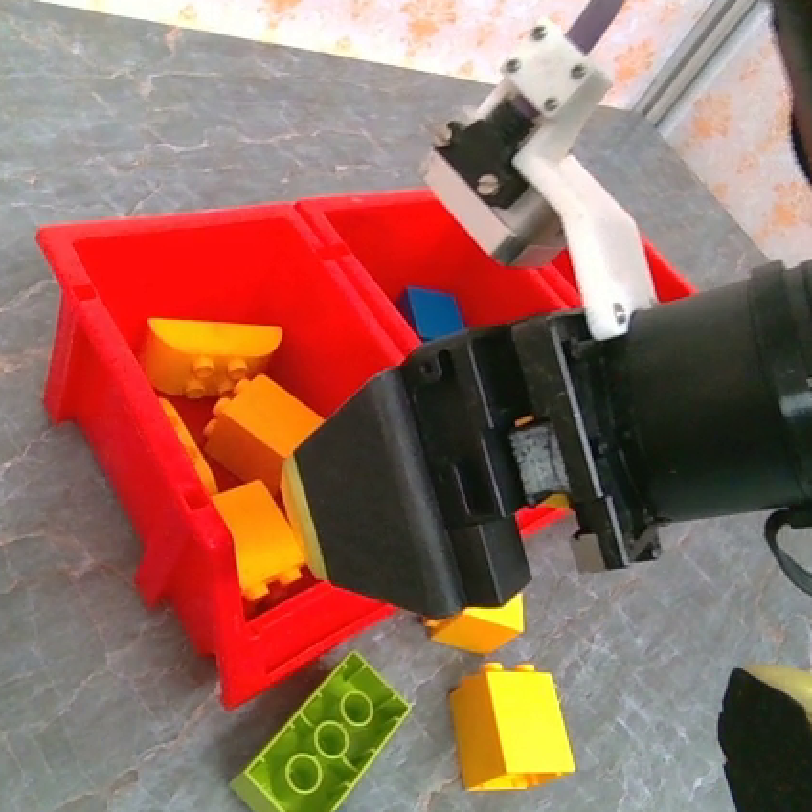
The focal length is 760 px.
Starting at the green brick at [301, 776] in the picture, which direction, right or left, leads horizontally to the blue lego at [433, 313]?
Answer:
right
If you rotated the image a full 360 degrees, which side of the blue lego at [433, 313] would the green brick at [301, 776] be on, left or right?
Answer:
left
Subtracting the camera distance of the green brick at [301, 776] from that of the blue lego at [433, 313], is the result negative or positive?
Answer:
positive
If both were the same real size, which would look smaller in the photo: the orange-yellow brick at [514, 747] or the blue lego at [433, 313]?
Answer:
the blue lego
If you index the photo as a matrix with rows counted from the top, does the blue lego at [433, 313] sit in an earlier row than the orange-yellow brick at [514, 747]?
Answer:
yes
